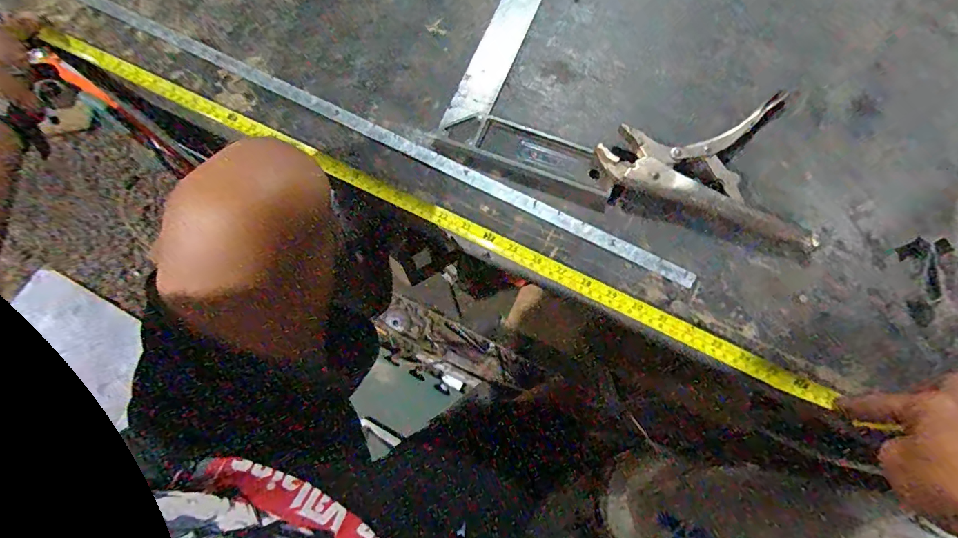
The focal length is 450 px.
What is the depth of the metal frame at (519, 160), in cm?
45.5
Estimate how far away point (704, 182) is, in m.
0.437
